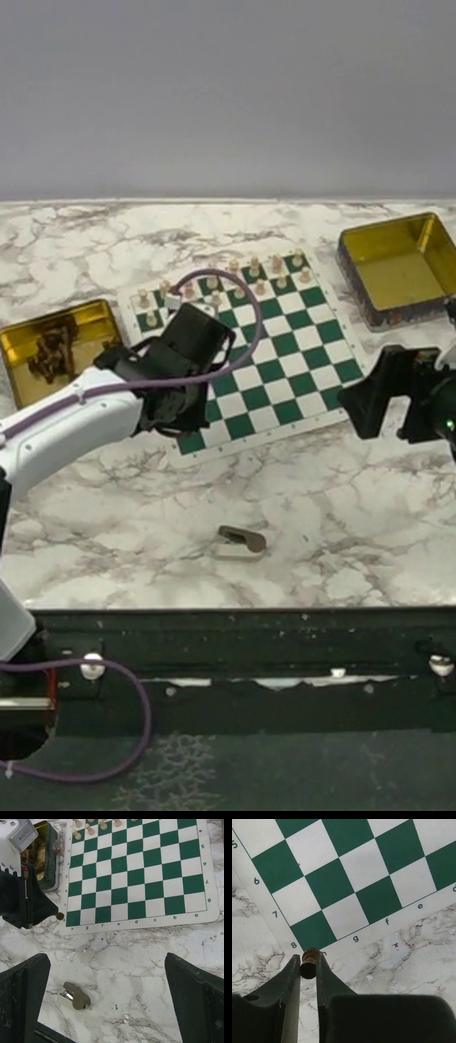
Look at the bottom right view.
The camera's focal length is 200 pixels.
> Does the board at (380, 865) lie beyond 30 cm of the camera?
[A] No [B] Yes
A
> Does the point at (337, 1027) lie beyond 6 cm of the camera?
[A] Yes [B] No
B
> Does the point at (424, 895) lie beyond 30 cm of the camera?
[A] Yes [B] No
B
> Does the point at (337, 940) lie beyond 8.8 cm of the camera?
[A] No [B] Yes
B
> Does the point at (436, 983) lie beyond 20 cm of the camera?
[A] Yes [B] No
A
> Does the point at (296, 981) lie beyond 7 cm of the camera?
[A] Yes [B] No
A
